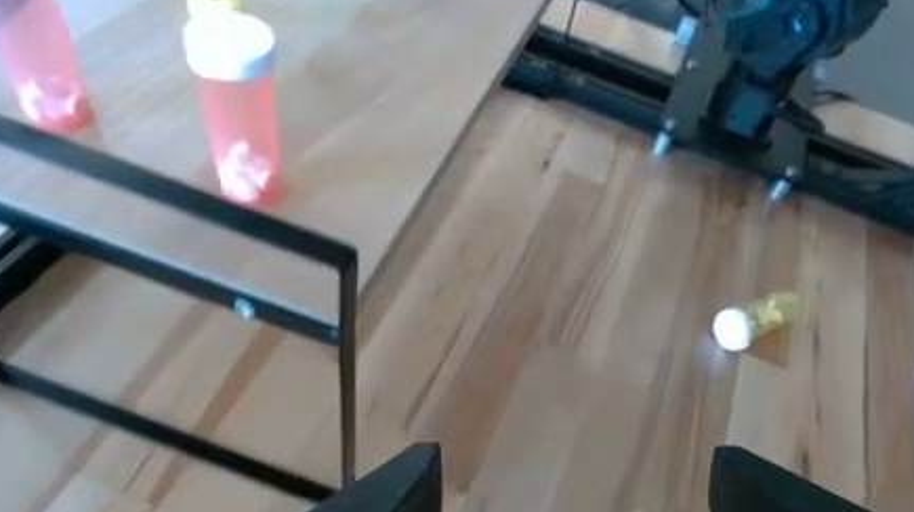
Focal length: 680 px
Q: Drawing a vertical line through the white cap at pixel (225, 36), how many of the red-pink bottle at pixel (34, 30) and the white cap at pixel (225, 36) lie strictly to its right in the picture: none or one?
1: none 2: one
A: 1
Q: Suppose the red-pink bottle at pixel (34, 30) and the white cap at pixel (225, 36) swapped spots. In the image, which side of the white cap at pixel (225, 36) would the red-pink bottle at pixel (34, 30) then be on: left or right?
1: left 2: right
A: 2
